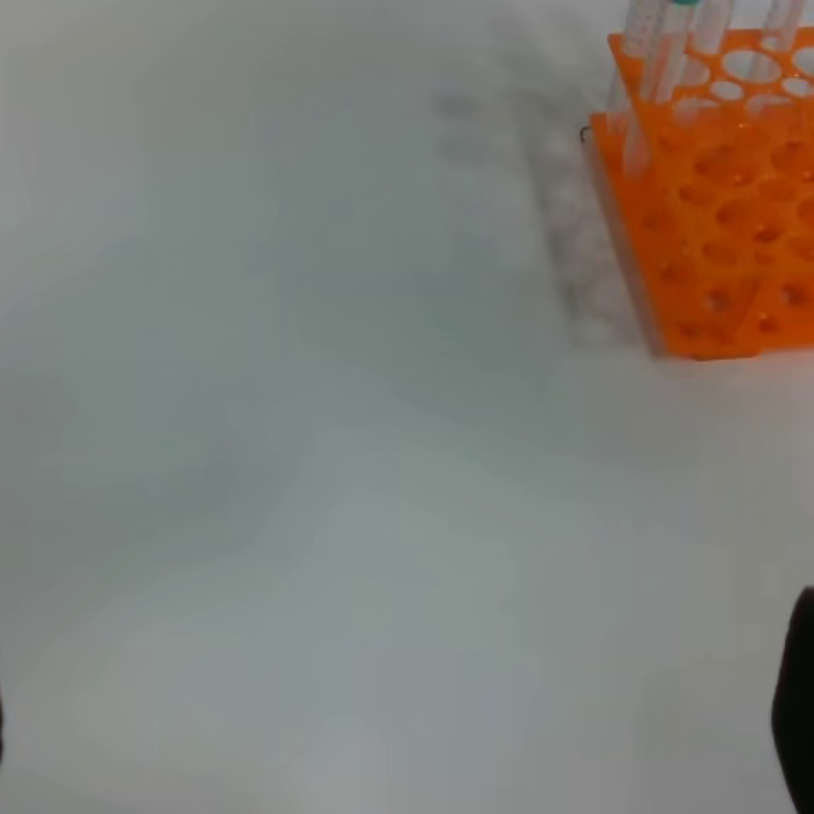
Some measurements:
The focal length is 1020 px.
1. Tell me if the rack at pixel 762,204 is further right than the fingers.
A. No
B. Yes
B
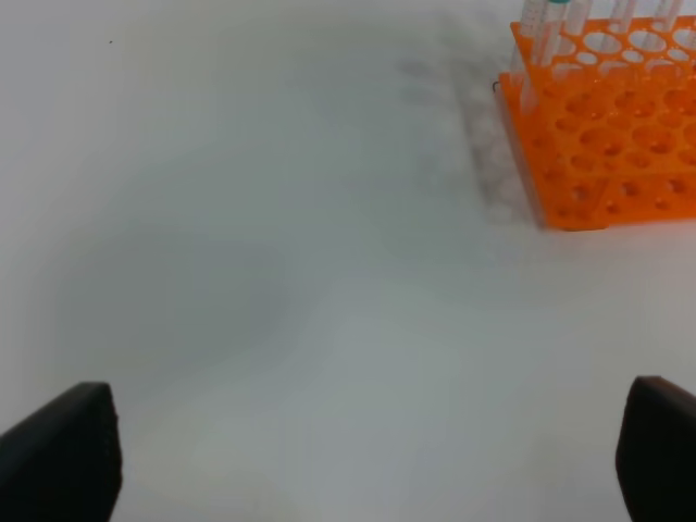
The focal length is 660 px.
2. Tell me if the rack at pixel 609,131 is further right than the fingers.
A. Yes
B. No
A
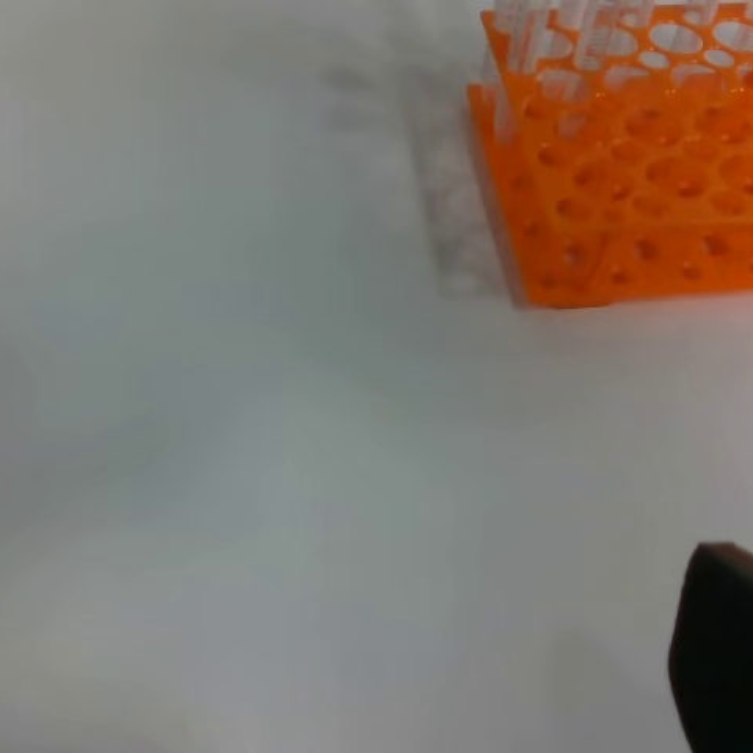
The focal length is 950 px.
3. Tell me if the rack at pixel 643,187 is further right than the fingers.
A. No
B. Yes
B
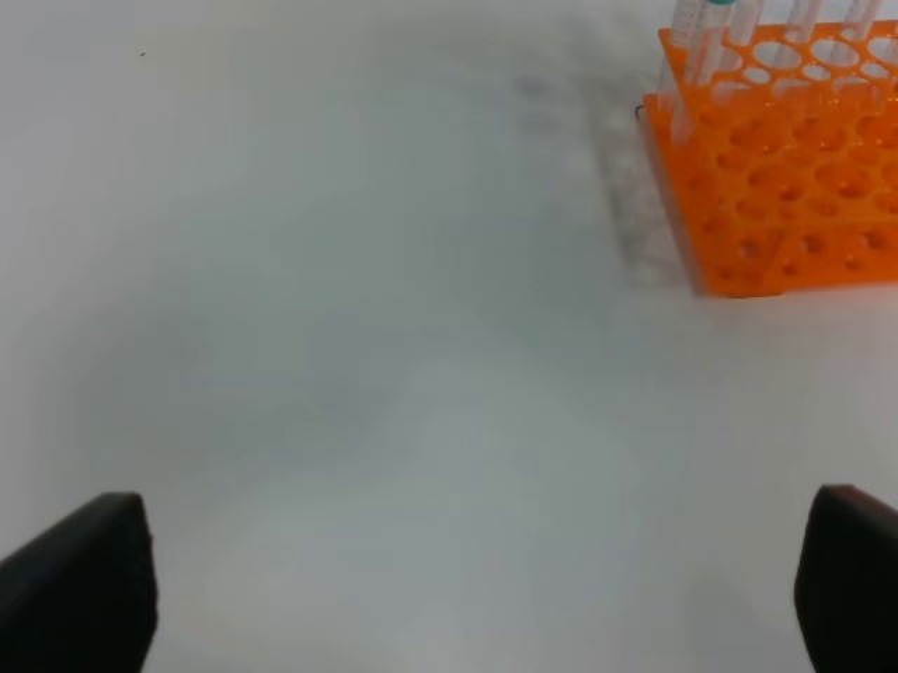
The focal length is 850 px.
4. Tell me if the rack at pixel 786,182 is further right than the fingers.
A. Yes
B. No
A
